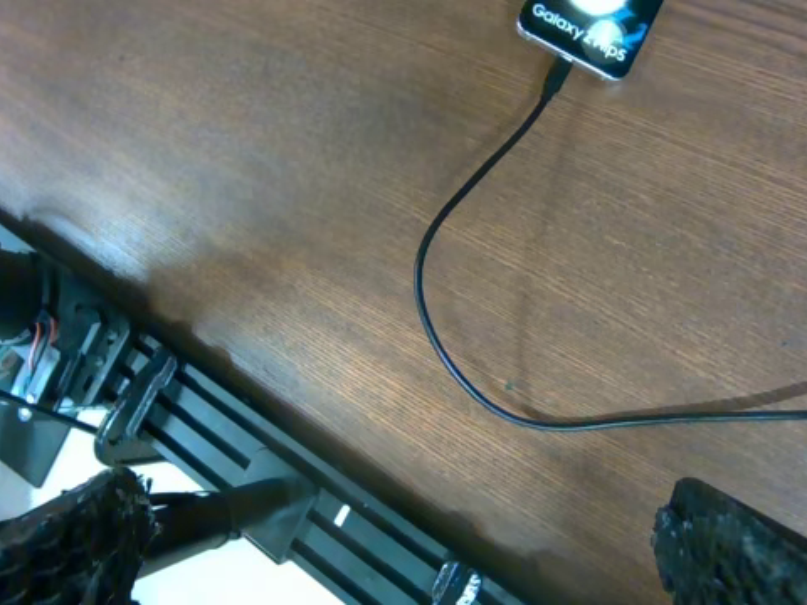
Operator: Robot, is the phone under 20 centimetres from your finger tips? Write 1 for yes and 0 for no.
Robot: 0
